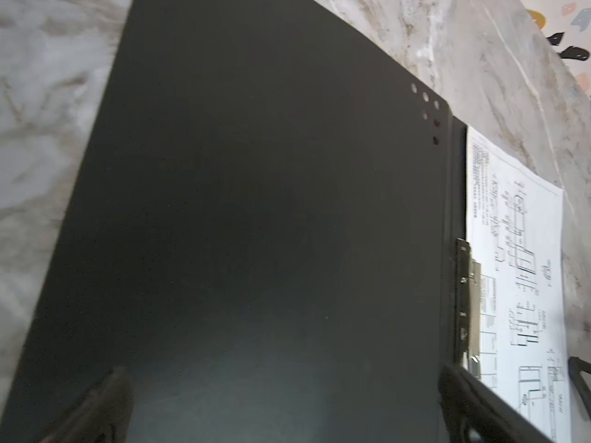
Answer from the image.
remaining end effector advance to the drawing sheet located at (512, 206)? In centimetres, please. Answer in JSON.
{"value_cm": 22.5}
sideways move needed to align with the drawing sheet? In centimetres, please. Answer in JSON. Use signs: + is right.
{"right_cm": 24.0}
